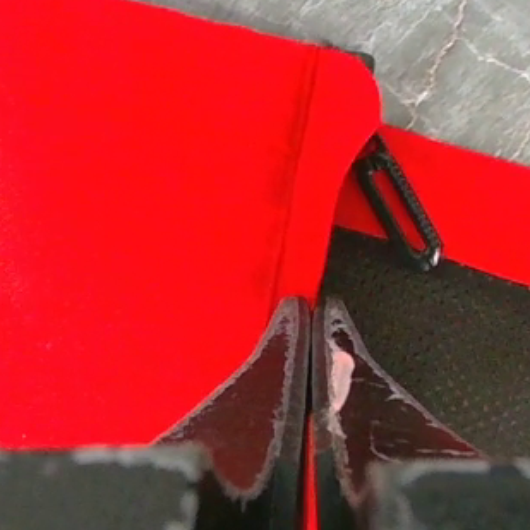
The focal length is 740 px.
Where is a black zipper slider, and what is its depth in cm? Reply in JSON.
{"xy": [424, 252], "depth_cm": 15.2}
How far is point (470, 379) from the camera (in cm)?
15.6
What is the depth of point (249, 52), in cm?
14.9
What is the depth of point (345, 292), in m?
0.16
